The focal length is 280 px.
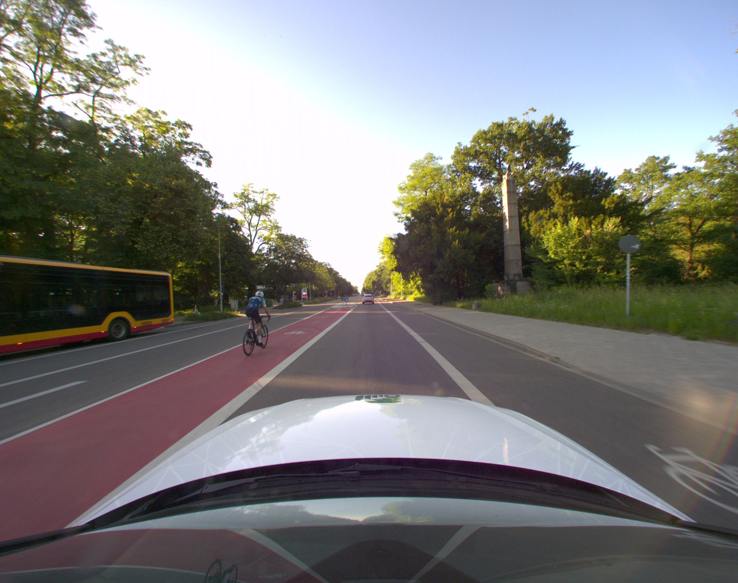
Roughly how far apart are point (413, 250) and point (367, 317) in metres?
9.28

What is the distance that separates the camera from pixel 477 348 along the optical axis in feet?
24.0

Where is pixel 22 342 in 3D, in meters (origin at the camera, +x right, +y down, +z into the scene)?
(-11.17, 1.65, 8.76)

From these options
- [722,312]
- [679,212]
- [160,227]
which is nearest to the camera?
[722,312]

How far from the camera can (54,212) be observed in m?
16.5

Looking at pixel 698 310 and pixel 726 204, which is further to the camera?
pixel 726 204

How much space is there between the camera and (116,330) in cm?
1224

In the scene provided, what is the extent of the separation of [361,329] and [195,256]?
17.1 meters

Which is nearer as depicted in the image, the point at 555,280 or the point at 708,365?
the point at 708,365

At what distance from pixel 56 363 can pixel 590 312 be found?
17033 millimetres

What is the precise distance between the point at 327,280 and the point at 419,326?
205 ft

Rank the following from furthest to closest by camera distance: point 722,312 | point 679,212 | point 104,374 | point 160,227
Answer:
point 679,212
point 160,227
point 722,312
point 104,374

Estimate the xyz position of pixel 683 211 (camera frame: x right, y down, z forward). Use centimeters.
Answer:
(3987, -996, 3558)

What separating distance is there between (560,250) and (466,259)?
695cm

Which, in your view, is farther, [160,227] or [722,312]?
[160,227]

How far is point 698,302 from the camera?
8.39 metres

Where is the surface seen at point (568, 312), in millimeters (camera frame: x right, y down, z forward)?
(7994, 938, 11377)

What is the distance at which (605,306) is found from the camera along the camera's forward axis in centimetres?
1051

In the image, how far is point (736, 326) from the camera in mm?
6434

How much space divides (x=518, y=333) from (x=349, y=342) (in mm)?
5430

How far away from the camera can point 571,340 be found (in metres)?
7.41

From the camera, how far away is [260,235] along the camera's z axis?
4832cm

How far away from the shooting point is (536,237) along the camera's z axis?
929 inches
